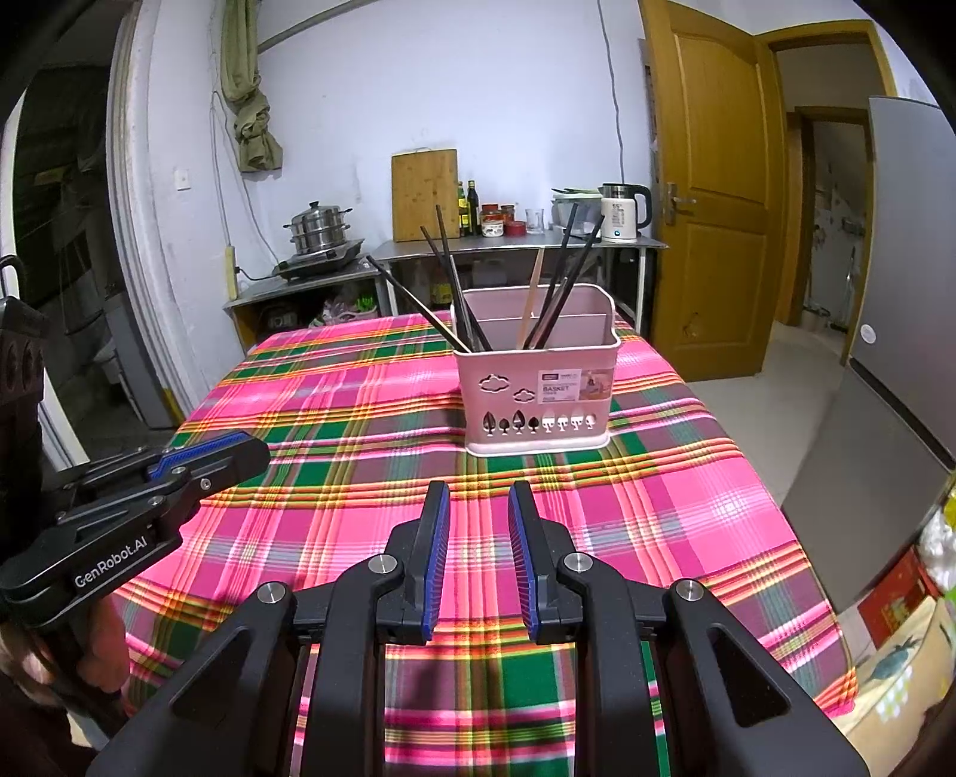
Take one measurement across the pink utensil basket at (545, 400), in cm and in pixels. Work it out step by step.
Physical size ~ 13.9 cm
Edge pixels: (459, 374), (615, 364)
Size in pixels = sqrt((615 - 459)**2 + (374 - 364)**2) = 156 px
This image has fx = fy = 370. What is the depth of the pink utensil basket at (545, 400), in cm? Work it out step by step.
Distance = focal length * physical size / size in pixels = 370 * 13.9 / 156 = 33.0 cm
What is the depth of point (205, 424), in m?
0.454
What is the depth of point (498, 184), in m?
1.518
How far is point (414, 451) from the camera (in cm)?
37.4
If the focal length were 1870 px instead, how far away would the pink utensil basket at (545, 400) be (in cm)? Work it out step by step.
Distance = focal length * physical size / size in pixels = 1870 * 13.9 / 156 = 166.6 cm
